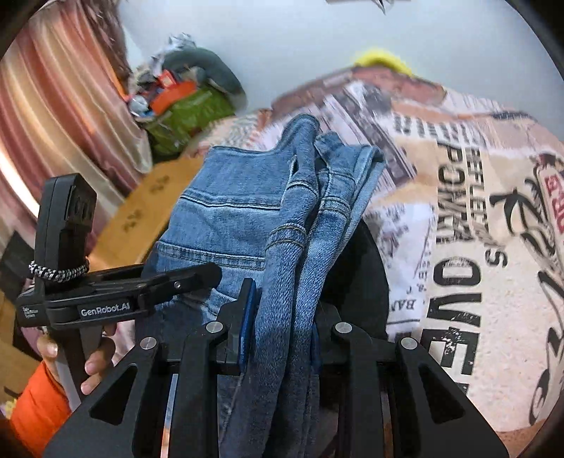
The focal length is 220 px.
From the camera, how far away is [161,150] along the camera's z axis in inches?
52.43

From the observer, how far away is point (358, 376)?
49 millimetres

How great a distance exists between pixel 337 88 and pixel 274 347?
0.418 m

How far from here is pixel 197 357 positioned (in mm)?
58

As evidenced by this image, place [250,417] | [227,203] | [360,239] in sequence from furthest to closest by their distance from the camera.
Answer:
[360,239], [227,203], [250,417]

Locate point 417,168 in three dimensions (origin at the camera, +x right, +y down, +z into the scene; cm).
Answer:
(18.6, -8.6, 23.4)

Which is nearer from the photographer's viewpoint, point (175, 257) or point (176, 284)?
point (176, 284)

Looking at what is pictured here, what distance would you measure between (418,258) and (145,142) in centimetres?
163.5

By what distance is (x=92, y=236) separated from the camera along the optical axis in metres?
1.063

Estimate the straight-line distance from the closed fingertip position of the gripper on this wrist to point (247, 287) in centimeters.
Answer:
3.3

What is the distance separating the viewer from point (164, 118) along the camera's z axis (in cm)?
105.8

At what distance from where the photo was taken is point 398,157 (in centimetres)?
24.8

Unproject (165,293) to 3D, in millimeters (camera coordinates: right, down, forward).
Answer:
(-74, 40, 128)

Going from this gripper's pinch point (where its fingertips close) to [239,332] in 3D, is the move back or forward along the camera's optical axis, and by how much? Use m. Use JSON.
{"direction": "back", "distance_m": 0.057}

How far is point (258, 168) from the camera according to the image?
7.04 inches

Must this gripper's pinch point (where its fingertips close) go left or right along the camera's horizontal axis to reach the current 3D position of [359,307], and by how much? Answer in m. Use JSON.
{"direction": "right", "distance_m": 0.056}

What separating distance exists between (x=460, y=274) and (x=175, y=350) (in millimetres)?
177

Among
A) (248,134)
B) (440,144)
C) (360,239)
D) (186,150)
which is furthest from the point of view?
(186,150)

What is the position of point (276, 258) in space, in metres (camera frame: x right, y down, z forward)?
(0.000, 0.012, 0.102)

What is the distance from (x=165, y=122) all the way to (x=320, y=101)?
114.9cm

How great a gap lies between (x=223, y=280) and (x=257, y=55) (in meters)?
1.360

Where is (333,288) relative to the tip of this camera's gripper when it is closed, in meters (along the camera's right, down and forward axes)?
(0.044, 0.007, 0.035)

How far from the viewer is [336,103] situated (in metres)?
0.316

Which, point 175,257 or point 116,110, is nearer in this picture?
point 175,257

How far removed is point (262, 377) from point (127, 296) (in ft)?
0.314

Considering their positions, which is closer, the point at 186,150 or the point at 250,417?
the point at 250,417

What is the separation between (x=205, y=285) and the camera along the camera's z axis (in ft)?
0.470
